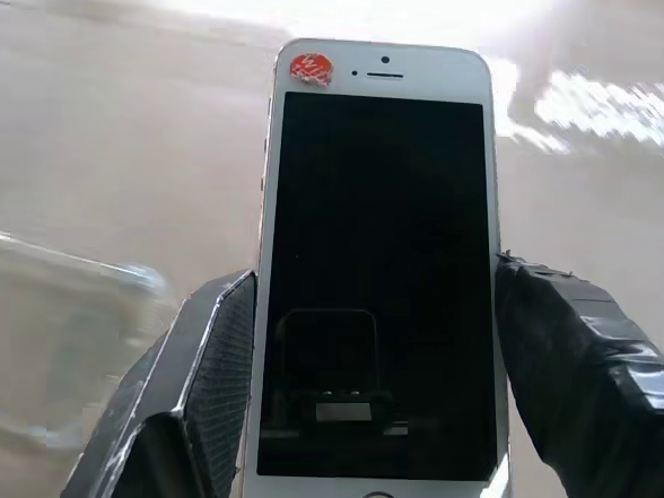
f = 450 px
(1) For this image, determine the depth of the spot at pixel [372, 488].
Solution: That's 0.089 meters.
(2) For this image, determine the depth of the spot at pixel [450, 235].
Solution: That's 0.103 meters.
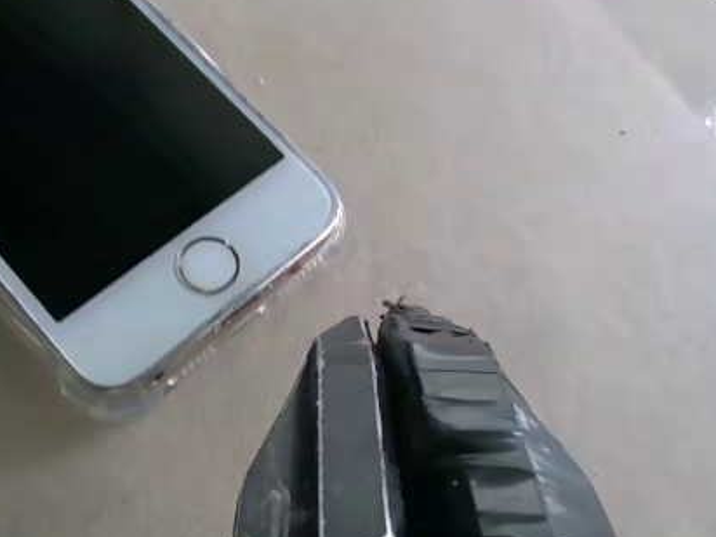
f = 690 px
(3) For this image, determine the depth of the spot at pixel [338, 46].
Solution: That's 0.158 meters.
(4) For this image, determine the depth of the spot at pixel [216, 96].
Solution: That's 0.131 meters.
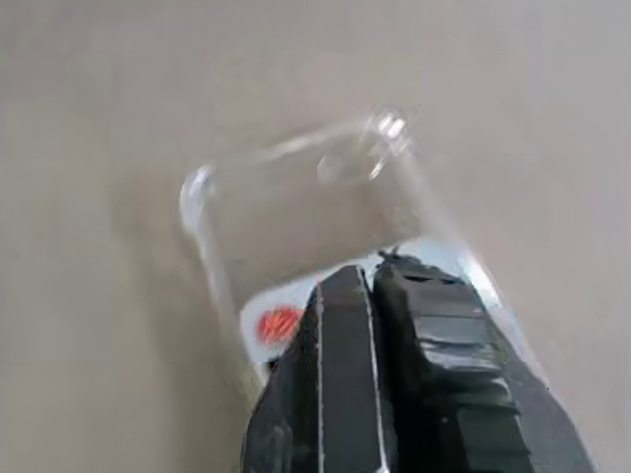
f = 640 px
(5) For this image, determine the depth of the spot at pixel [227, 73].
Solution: That's 0.173 meters.
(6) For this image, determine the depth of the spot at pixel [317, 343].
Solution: That's 0.071 meters.
